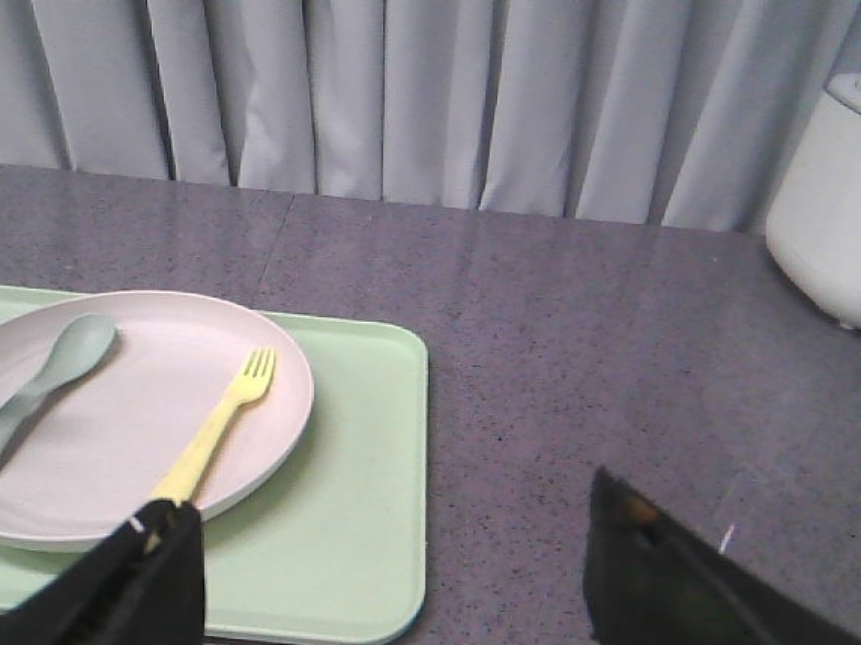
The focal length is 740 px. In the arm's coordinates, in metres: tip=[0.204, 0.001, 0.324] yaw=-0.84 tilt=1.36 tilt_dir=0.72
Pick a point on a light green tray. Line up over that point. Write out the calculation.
Light green tray: at (314, 563)
Going straight down, the gripper lands: below the image
Error right in the image ≈ -0.028 m
Error up in the image ≈ 0.176 m
Image right, in the arm's axes = (cos(yaw), sin(yaw)) = (cos(-0.84), sin(-0.84)) = (0.667, -0.745)
Image up, in the arm's axes = (-sin(yaw), cos(yaw)) = (0.745, 0.667)
Move = error right × image right + error up × image up = -0.028 × (0.667, -0.745) + 0.176 × (0.745, 0.667) = (0.112, 0.138) m
Goal = tip + move = (0.204, 0.001) + (0.112, 0.138) = (0.316, 0.139) m
Length of the move = √(0.112² + 0.138²) = 0.178 m
Lined up already (within 0.02 m)? 0.178 ≥ 0.02, so no
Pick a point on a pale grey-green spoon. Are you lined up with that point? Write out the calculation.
Pale grey-green spoon: at (84, 342)
Going straight down, the gripper lands: below the image
Error right in the image ≈ -0.190 m
Error up in the image ≈ 0.332 m
Image right, in the arm's axes = (cos(yaw), sin(yaw)) = (cos(-0.84), sin(-0.84)) = (0.667, -0.745)
Image up, in the arm's axes = (-sin(yaw), cos(yaw)) = (0.745, 0.667)
Move = error right × image right + error up × image up = -0.190 × (0.667, -0.745) + 0.332 × (0.745, 0.667) = (0.121, 0.363) m
Goal = tip + move = (0.204, 0.001) + (0.121, 0.363) = (0.325, 0.364) m
Length of the move = √(0.121² + 0.363²) = 0.383 m
Lined up (within 0.02 m)? 0.383 ≥ 0.02, so no
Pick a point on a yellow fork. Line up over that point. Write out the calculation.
Yellow fork: at (248, 387)
Going straight down, the gripper lands: below the image
Error right in the image ≈ -0.080 m
Error up in the image ≈ 0.307 m
Image right, in the arm's axes = (cos(yaw), sin(yaw)) = (cos(-0.84), sin(-0.84)) = (0.667, -0.745)
Image up, in the arm's axes = (-sin(yaw), cos(yaw)) = (0.745, 0.667)
Move = error right × image right + error up × image up = -0.080 × (0.667, -0.745) + 0.307 × (0.745, 0.667) = (0.175, 0.264) m
Goal = tip + move = (0.204, 0.001) + (0.175, 0.264) = (0.379, 0.265) m
Length of the move = √(0.175² + 0.264²) = 0.317 m
Lined up already (within 0.02 m)? 0.317 ≥ 0.02, so no
